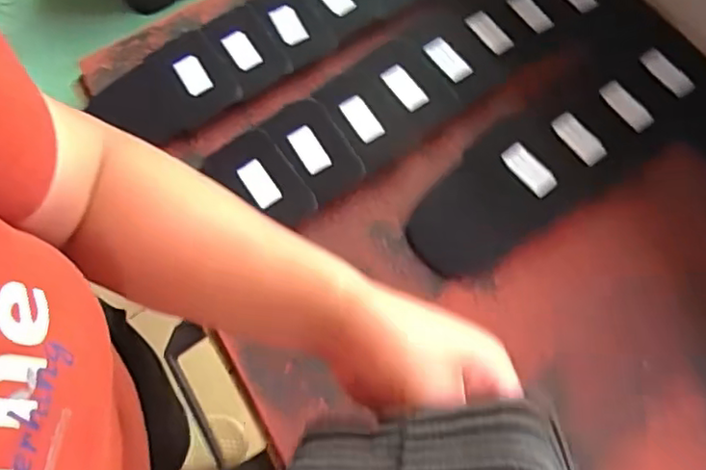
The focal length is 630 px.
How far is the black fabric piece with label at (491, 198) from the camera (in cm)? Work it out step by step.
Opposite edges: (420, 258), (554, 149)
Physical span: about 14.5 cm
Apparent span = sqrt((554 - 420)^2 + (258 - 149)^2) = 173 px
Distance = focal length * physical span / apparent span = 630 * 14.5 / 173 = 52.8 cm
